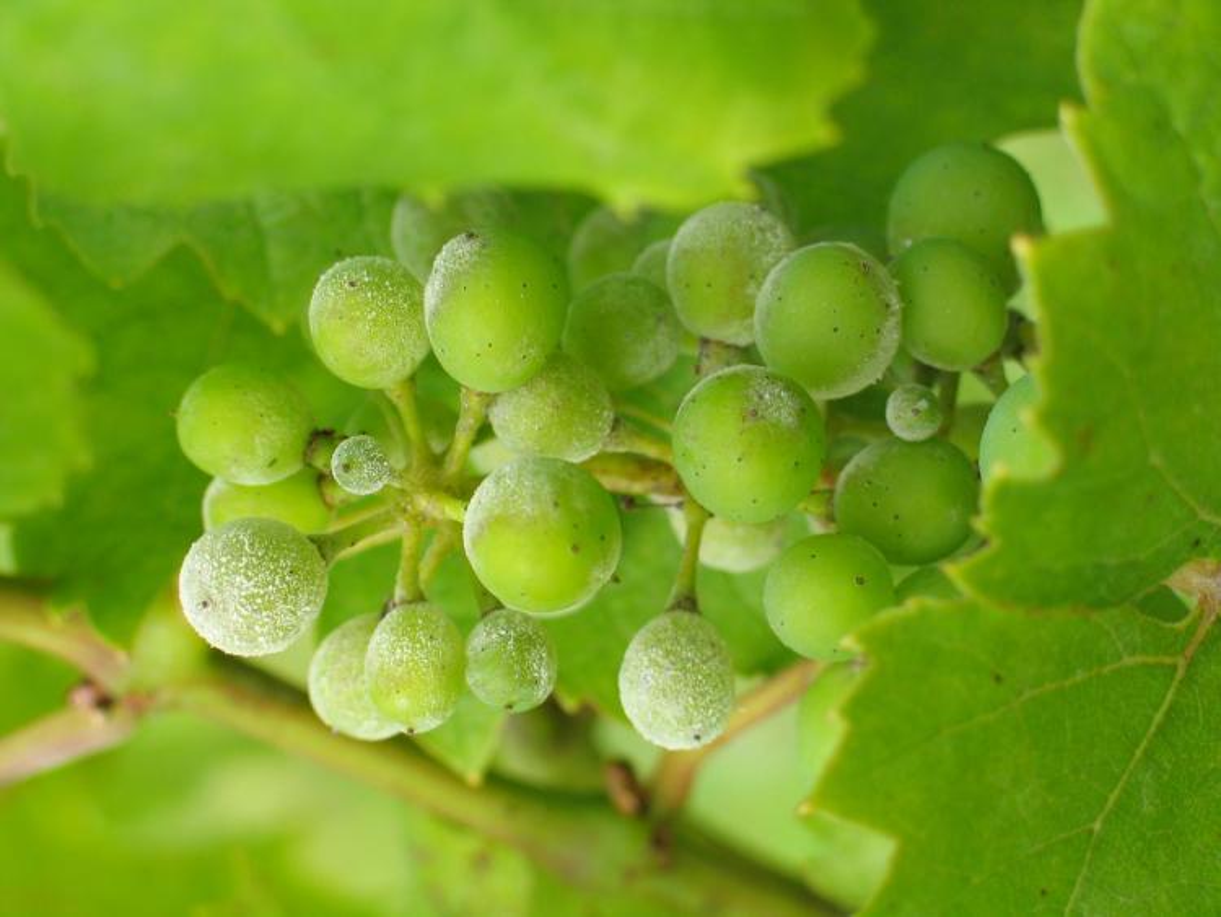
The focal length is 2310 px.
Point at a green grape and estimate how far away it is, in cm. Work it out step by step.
Pixel: (966, 204)
Edge pixels: (892, 191), (1041, 217)
Apparent span = sqrt((1041 - 892)^2 + (217 - 191)^2) = 151 px
Physical span ≈ 1.1 cm
Depth = focal length * physical span / apparent span = 2310 * 1.1 / 151 = 16.8 cm
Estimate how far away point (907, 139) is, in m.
0.221
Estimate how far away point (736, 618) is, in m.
0.196
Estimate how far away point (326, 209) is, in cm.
19.0
